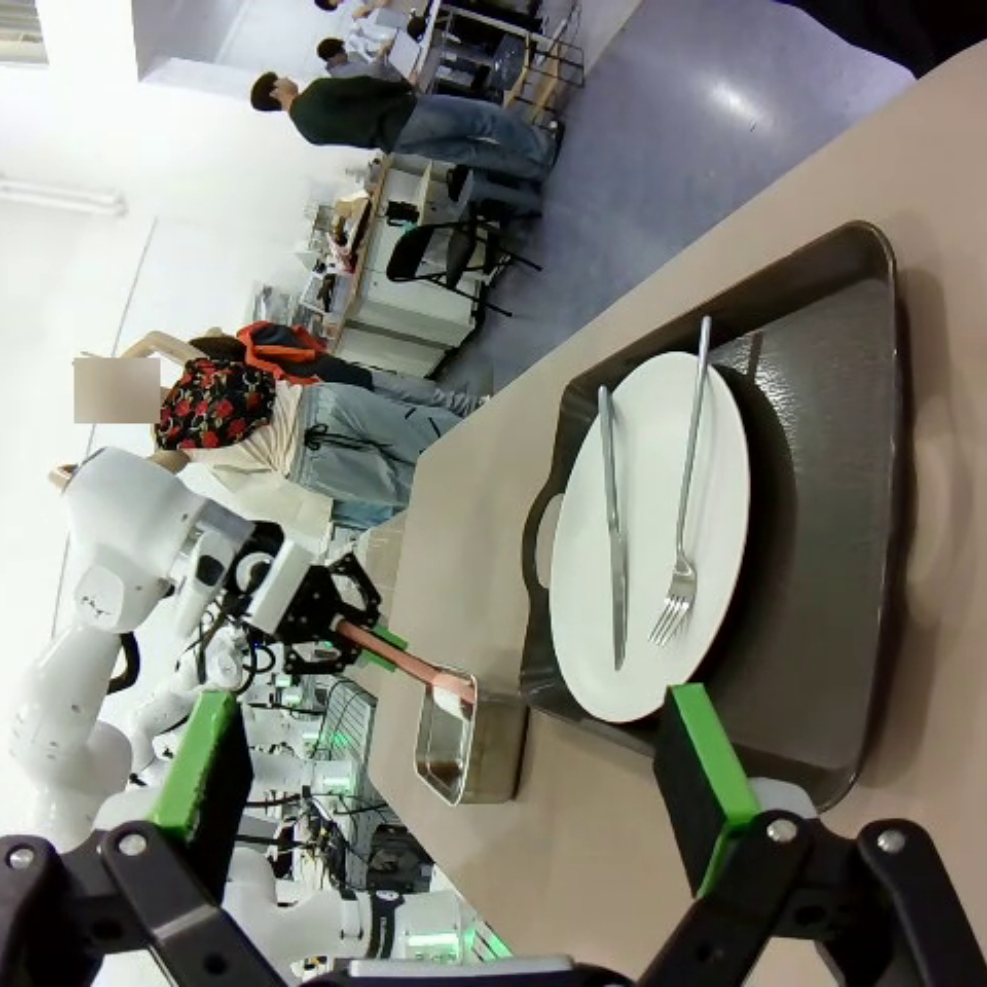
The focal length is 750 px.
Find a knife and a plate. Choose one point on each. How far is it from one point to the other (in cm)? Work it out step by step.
Knife: pixel (605, 406), depth ≈ 57.7 cm
Plate: pixel (652, 401), depth ≈ 52.4 cm
Difference across the image ≈ 2.5 cm
Depth difference = 57.7 − 52.4 = 5.3 cm
Straight-line distance = √(difference across the image² + depth difference²) = √(2.5² + 5.3²) = 5.9 cm
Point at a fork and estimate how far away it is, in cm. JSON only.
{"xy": [679, 601], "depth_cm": 45.2}
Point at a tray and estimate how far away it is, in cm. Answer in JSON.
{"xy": [811, 327], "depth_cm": 38.9}
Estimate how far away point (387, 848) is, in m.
2.165
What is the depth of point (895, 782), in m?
0.277
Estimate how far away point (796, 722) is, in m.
0.344
